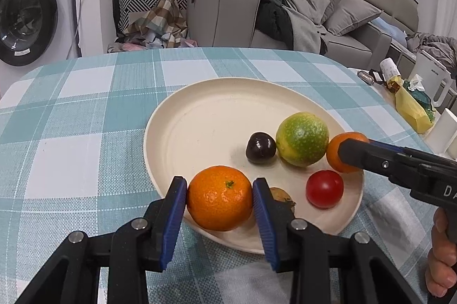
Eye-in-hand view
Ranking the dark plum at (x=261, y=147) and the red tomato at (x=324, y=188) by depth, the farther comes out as the dark plum.
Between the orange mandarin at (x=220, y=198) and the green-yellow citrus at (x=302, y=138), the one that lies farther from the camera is the green-yellow citrus.
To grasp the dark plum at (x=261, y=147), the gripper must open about 25 millimetres.
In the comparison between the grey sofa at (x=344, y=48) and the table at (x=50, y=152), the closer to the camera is the table.
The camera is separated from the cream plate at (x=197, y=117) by 214 millimetres.
